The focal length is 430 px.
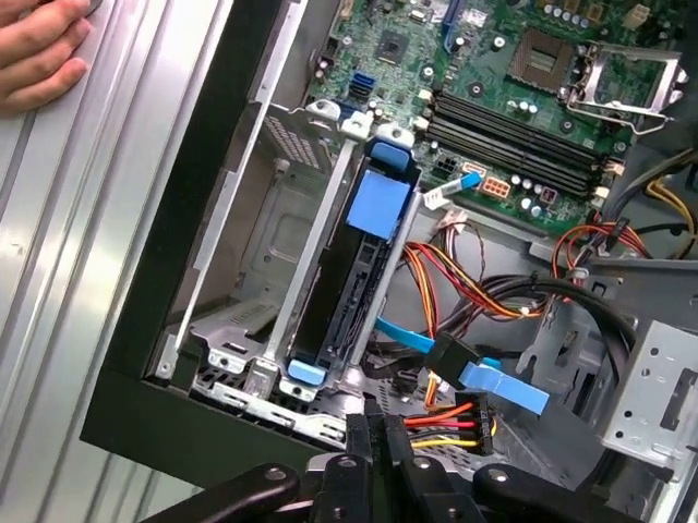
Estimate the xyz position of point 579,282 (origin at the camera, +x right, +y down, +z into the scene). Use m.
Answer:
(0.168, 0.011, 0.313)

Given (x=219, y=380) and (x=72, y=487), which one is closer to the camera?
(x=219, y=380)

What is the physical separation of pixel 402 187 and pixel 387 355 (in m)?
0.13

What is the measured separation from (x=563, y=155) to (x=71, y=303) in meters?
0.41

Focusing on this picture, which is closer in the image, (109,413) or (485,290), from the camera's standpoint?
(109,413)

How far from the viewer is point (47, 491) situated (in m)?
0.37

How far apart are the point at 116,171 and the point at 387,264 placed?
272 millimetres

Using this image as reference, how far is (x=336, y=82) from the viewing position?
0.33m

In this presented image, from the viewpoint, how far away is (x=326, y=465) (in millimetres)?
107

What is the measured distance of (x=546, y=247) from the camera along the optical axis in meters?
0.34

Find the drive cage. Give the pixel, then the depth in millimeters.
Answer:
(272,262), 350 millimeters

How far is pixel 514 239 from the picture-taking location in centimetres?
34.3

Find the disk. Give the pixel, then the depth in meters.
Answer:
[356, 290], 0.201 meters

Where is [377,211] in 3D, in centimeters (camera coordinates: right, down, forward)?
(1.3, -2.5, 19.4)

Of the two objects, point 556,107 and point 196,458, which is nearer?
point 196,458

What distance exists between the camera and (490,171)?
1.082ft

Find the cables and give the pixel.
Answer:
(458, 418)

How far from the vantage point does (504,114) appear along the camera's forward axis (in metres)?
0.32

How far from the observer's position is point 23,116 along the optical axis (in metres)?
0.35

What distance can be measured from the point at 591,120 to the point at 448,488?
12.83 inches
